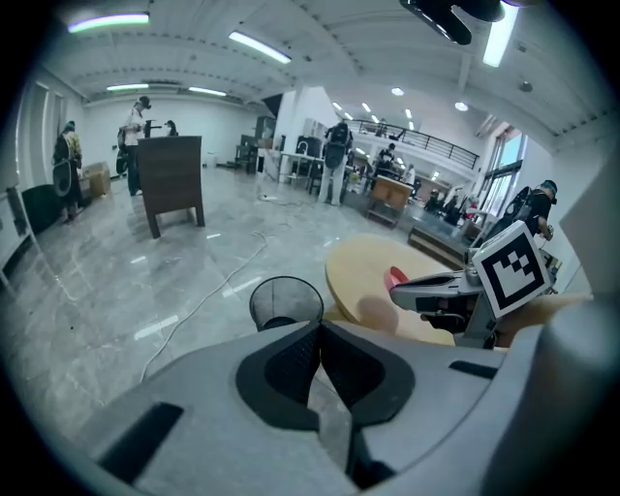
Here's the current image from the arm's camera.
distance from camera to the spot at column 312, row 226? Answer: It's roughly 65.0 inches from the lens.
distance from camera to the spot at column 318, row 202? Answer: It's roughly 102.6 inches from the lens.
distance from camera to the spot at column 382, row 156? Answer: It's roughly 139.8 inches from the lens.
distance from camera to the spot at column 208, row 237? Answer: It's roughly 40.2 inches from the lens.
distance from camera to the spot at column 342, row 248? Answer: It's roughly 16.7 inches from the lens.
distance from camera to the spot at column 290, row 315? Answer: It's roughly 25.5 inches from the lens.
